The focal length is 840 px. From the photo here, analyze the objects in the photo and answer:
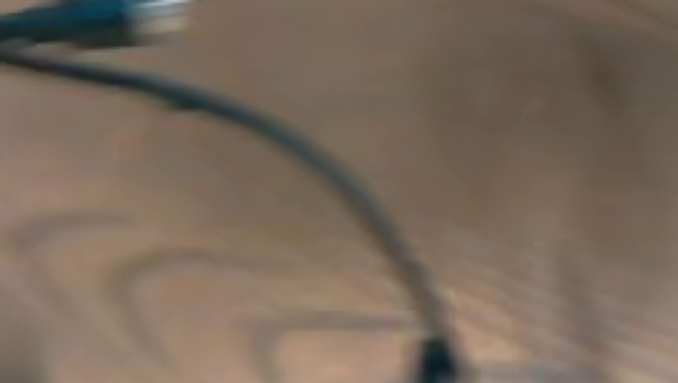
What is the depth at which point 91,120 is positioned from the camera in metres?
0.600

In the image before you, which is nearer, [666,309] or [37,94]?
[666,309]

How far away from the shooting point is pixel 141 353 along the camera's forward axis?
500 millimetres

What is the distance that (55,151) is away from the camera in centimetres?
60.6

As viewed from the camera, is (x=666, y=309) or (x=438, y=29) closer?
(x=666, y=309)

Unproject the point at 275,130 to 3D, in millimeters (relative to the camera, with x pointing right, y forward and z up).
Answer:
(-34, 516, 34)

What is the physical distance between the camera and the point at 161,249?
1.718ft

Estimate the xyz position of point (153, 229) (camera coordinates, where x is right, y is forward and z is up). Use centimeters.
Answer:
(-10.5, 53.4, -2.4)

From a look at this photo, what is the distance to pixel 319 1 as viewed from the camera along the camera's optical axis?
1.771 feet

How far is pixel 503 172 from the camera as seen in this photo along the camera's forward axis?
1.399 feet

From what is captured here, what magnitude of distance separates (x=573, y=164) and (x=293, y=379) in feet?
0.592

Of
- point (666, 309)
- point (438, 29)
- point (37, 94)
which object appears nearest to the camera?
point (666, 309)

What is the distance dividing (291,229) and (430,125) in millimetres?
96

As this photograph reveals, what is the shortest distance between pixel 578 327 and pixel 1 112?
17.71 inches

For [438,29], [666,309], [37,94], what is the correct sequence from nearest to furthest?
[666,309] → [438,29] → [37,94]

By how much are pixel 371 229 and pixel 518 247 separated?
0.085 metres

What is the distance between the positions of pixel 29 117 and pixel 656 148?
0.431 metres

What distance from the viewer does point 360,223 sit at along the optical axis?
0.459 meters

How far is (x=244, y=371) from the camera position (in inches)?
18.06

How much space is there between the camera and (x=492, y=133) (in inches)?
17.27

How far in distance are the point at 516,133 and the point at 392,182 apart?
73 mm

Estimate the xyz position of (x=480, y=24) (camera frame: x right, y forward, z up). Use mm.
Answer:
(79, 471, 93)
